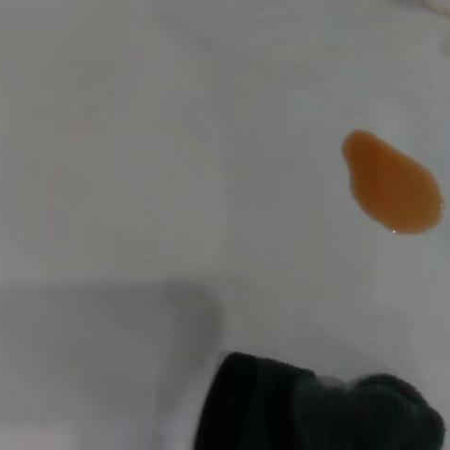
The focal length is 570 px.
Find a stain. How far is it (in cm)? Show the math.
Pixel: (392, 183)
Edges: (343, 155), (440, 220)
Apparent span = √((440 − 343)² + (220 − 155)²) = 117 px
Actual span ≈ 4.7 cm
Depth = focal length × actual span ÷ apparent span = 570 × 4.7 ÷ 117 = 22.9 cm
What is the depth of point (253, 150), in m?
0.245
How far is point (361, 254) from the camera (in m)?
0.232
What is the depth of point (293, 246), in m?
0.233
